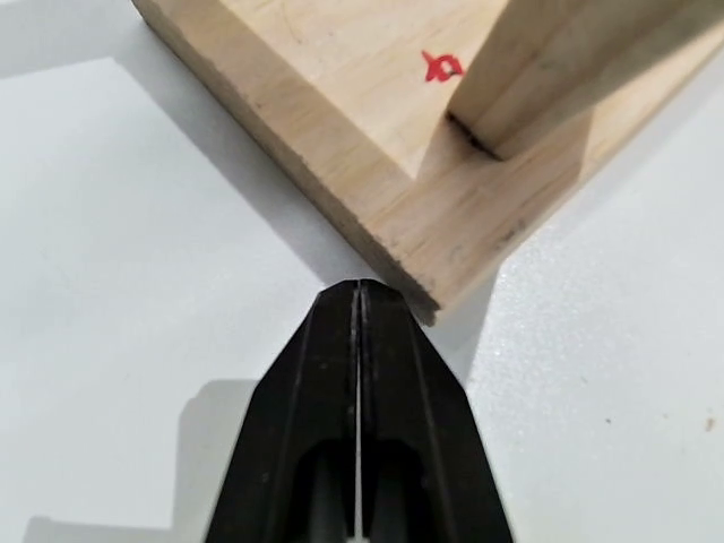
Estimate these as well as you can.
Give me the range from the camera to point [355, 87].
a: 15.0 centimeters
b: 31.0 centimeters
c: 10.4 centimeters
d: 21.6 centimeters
c

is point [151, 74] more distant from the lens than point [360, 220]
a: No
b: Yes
b

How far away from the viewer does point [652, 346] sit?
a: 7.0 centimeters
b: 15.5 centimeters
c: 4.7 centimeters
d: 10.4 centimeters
d

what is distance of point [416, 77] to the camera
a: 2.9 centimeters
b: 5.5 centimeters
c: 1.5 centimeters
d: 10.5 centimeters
d

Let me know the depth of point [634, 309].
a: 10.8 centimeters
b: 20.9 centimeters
a

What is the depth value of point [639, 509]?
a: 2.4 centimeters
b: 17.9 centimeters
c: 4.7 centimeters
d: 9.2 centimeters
d

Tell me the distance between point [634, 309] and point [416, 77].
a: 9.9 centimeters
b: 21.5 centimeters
a

